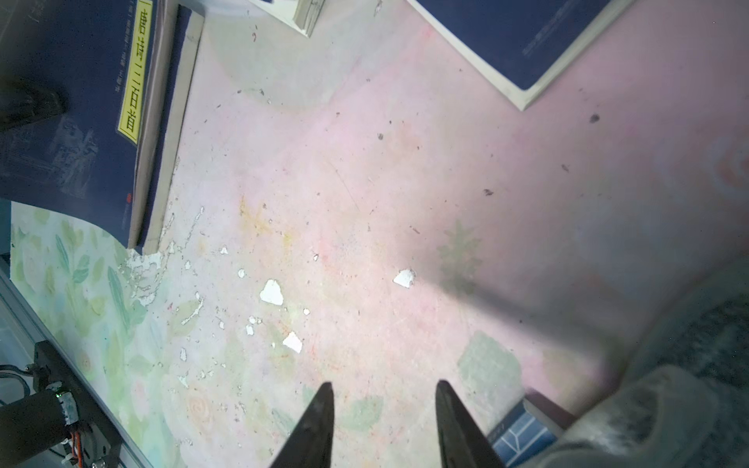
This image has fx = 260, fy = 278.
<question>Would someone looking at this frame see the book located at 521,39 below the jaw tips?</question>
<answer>no</answer>
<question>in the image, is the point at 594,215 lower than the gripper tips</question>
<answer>no</answer>
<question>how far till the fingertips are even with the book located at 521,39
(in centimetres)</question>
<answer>6.3 centimetres</answer>
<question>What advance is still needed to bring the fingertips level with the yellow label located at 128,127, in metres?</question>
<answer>0.150 metres</answer>
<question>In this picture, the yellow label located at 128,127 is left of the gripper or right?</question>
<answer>left</answer>
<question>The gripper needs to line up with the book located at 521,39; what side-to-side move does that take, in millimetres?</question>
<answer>right by 57 millimetres</answer>
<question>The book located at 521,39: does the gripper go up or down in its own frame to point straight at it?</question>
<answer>up</answer>
